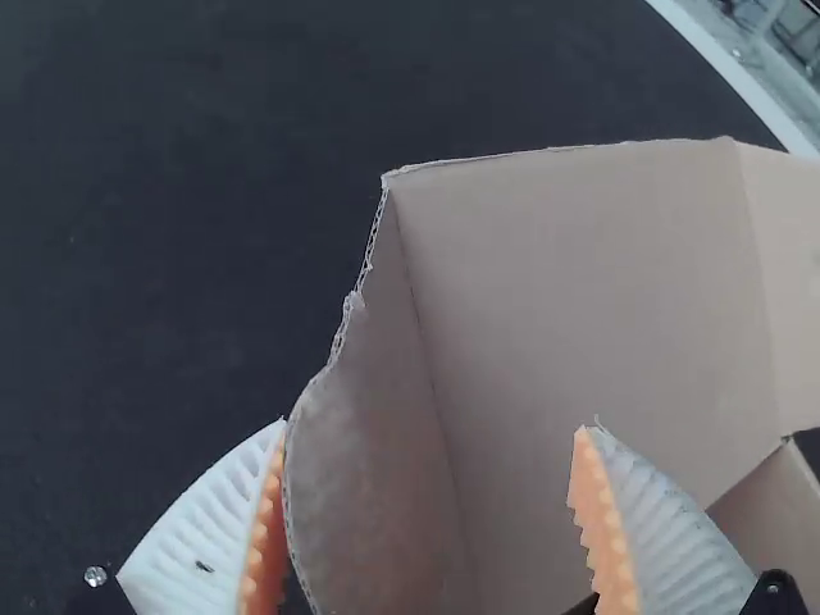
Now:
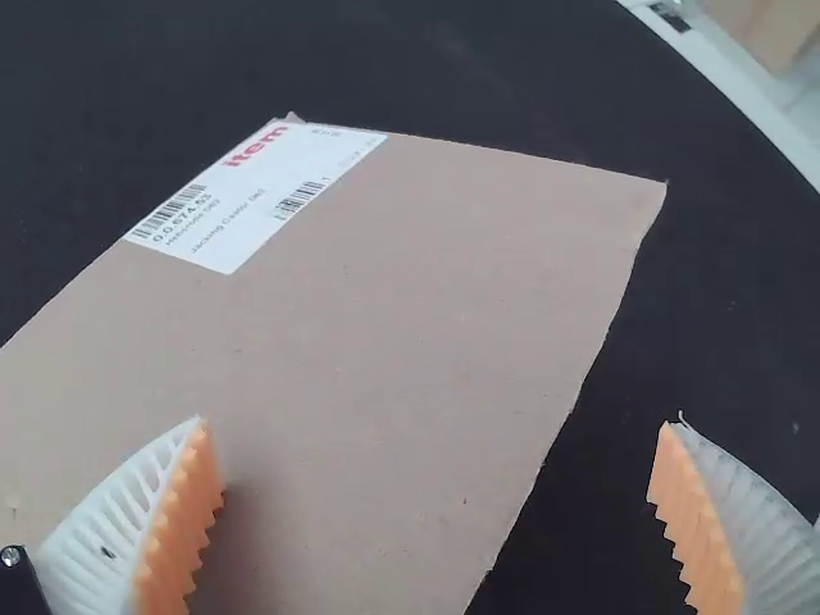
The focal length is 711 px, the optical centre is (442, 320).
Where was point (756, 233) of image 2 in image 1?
out of view
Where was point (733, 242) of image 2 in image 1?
out of view
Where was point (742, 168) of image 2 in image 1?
out of view
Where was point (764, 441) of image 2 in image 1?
out of view
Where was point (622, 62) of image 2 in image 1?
out of view
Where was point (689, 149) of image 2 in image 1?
out of view
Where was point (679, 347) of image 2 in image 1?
out of view
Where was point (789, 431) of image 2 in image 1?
out of view
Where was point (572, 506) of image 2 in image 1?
out of view
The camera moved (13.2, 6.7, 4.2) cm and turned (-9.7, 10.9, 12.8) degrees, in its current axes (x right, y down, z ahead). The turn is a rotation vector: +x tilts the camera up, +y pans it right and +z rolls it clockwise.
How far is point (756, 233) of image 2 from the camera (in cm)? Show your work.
In image 1: out of view, so can't triangulate
Depth ~ 46.3 cm
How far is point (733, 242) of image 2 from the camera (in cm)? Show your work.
In image 1: out of view, so can't triangulate
Depth ~ 44.3 cm
